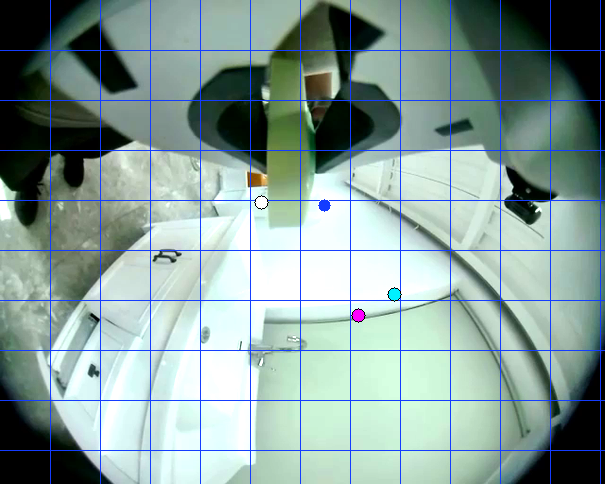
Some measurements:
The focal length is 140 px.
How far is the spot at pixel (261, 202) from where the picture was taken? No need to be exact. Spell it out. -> sixty-six inches
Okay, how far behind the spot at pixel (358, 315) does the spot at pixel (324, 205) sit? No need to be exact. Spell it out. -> thirty-six inches
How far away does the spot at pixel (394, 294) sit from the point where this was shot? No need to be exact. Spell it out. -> thirty-three inches
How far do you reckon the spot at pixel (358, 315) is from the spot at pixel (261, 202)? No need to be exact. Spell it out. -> sixty-one inches
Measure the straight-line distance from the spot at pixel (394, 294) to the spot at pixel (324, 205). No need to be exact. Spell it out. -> fifty-two inches
